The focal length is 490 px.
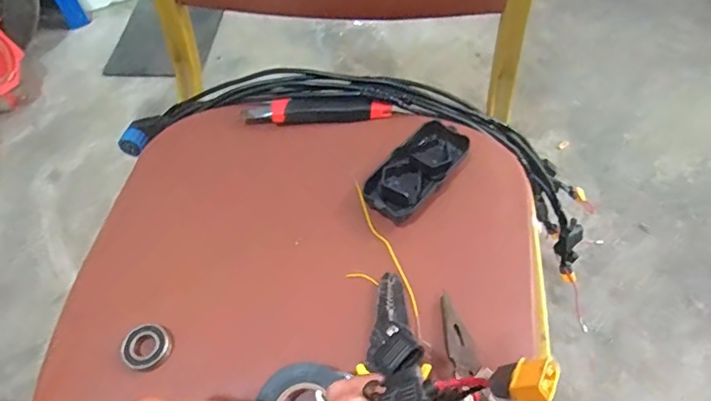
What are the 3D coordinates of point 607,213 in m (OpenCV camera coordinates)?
(0.474, 0.025, 0.926)

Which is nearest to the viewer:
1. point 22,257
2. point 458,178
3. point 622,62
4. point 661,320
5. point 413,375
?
point 413,375

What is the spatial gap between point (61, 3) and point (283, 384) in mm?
1288

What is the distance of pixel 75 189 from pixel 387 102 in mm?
786

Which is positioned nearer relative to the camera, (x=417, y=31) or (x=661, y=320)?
(x=661, y=320)

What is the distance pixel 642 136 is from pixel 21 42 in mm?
1447

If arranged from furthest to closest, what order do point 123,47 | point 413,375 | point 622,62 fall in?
point 123,47 → point 622,62 → point 413,375

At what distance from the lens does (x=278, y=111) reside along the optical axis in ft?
1.633

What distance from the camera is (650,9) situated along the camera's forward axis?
1.208m

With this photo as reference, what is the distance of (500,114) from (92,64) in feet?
3.410

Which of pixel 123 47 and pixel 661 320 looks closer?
pixel 661 320

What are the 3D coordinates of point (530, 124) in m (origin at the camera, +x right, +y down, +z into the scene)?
(0.369, -0.160, 1.040)

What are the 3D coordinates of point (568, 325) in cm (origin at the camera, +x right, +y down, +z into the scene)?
(35.6, 21.0, 82.4)

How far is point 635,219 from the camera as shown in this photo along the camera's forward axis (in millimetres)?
917

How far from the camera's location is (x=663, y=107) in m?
1.036

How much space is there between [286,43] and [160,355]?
106.2 centimetres

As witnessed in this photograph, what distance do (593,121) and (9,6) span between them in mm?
1336

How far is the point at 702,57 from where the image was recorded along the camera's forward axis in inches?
43.33

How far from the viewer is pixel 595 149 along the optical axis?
3.277 ft

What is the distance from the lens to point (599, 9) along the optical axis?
1226 mm

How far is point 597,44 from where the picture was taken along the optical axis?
45.34 inches

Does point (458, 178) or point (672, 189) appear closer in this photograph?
point (458, 178)

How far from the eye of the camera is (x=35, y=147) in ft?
3.669
